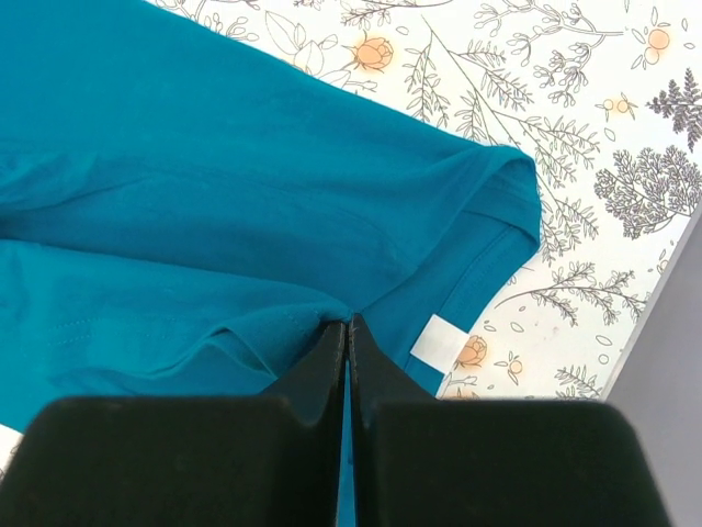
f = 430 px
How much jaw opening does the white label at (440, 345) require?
2.3cm.
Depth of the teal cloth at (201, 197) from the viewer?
22.0cm.
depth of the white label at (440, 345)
23.6cm.
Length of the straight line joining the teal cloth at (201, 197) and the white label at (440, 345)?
14.9cm.
